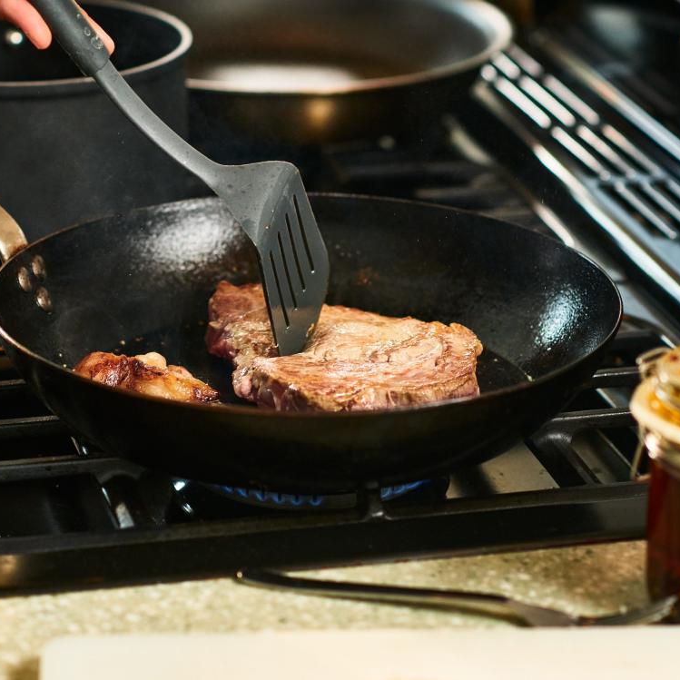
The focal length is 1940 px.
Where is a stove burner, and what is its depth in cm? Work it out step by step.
Position in the image: (291, 502)
Opposite edges: (179, 502), (445, 493)
Span in the image = √((445 − 179)² + (502 − 493)²) = 266 px
Actual span ≈ 12.3 cm
Depth = focal length × actual span / span in the image = 1940 × 12.3 / 266 = 89.7 cm
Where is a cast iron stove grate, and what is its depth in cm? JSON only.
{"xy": [115, 504], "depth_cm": 87.3}
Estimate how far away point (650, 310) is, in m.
1.05
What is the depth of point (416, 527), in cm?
83.2
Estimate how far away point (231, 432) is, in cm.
79.1
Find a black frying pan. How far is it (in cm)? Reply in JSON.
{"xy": [170, 320], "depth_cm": 104.6}
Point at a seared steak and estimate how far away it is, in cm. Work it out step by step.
Position in the image: (340, 358)
Opposite edges: (207, 341), (475, 373)
Span in the image = √((475 − 207)² + (373 − 341)²) = 270 px
Actual span ≈ 13.2 cm
Depth = focal length × actual span / span in the image = 1940 × 13.2 / 270 = 94.8 cm
